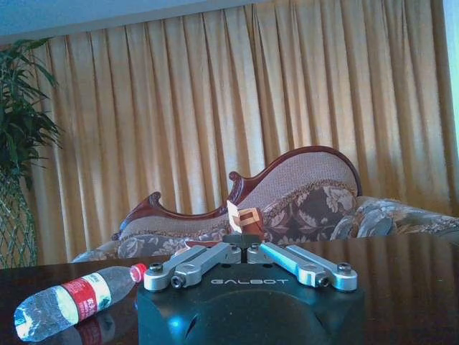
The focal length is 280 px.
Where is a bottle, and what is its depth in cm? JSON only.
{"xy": [56, 308], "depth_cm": 40.3}
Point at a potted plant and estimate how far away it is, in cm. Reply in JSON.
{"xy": [27, 129], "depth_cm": 190.7}
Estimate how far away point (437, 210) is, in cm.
228.9
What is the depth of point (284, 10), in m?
2.38
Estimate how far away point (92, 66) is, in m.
2.50
